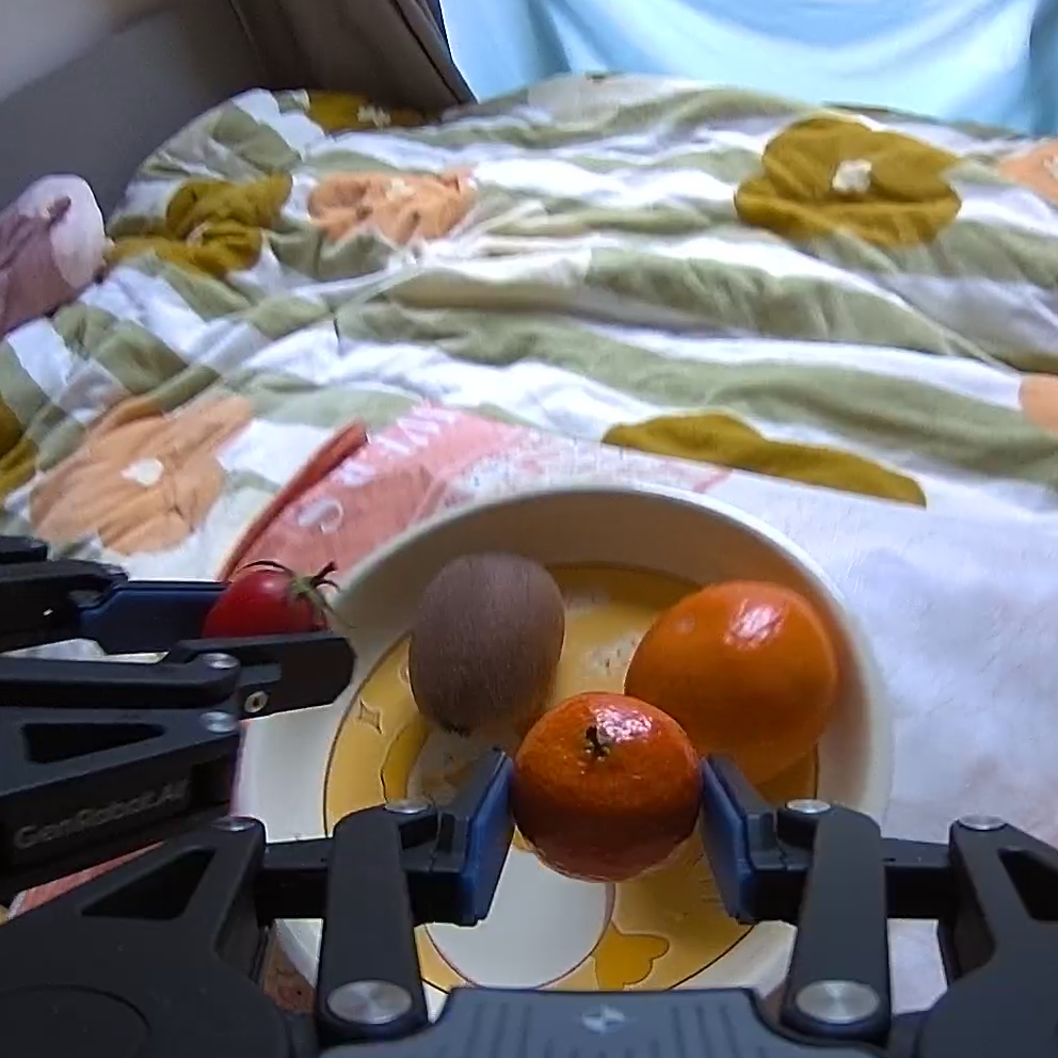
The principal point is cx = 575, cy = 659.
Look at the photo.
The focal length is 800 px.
Prompt: Locate the small mandarin in 3D relative to the camera. Output x, y, z in cm, where the axes are x right, y down, z forward.
Response: (0.1, 3.1, 12.4)

Prompt: Give the brown kiwi's coordinates in the camera frame, in cm, with axes x right, y down, z forward.
Response: (-3.4, 1.7, 24.4)

